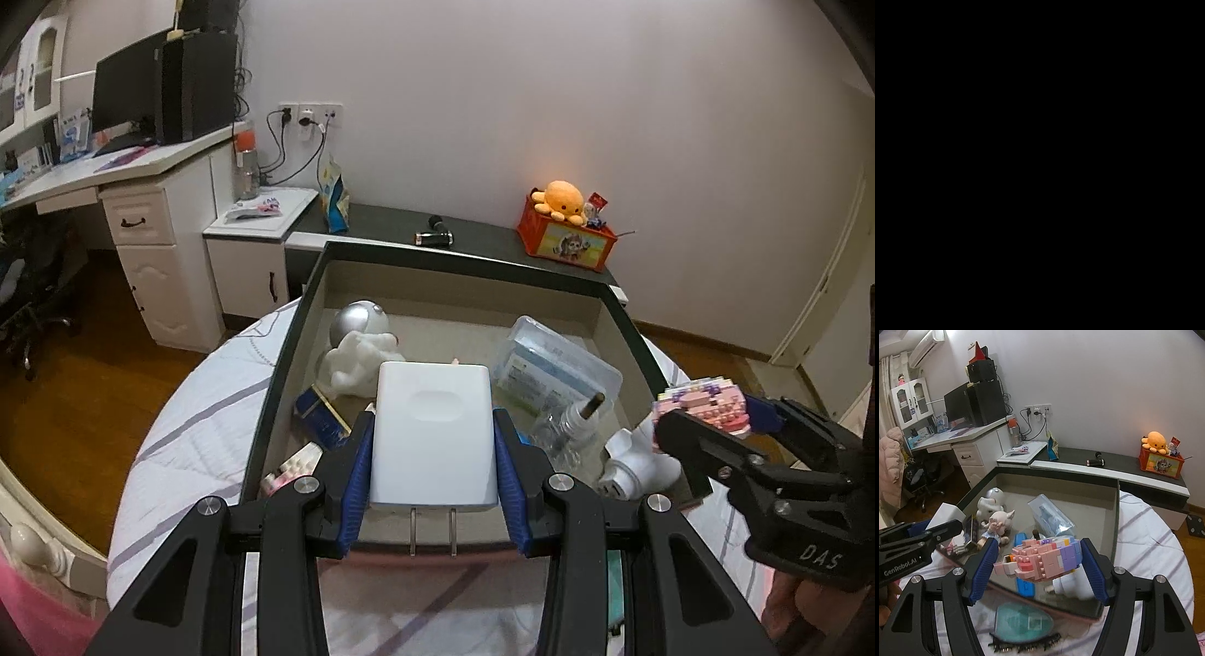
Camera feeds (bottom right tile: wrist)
In this image, which is closer: the pink-and-purple brick model located at x=1040, y=558 or the point at x=1146, y=611?
point at x=1146, y=611

Distance of the point at x=941, y=562 relative to the point at x=930, y=412 (inches)?
97.6

I'd like to know the distance between the pink-and-purple brick model located at x=1040, y=558 and the point at x=1139, y=548. In inches, please.
8.0

Kindly provide the distance between the point at x=1138, y=398 and the point at x=1009, y=389. In inches, please.
42.1

The point at x=930, y=412 is how far from the camera (inches)?
65.0

What's the depth of the point at x=1138, y=398 in this frame (inches)?
31.3

I need the actual distance from the point at x=1146, y=611 to the point at x=1143, y=493, not the on-screen one. In inches, please.
39.3

